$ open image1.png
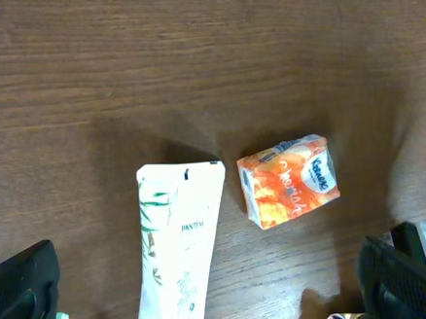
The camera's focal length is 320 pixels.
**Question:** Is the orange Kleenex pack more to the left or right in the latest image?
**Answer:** right

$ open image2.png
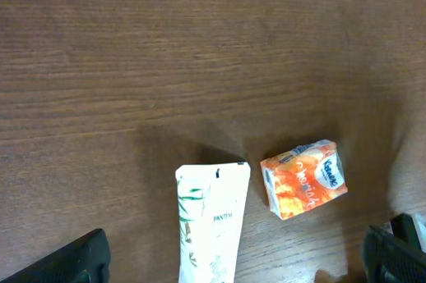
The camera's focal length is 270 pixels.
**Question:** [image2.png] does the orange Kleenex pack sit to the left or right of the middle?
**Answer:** right

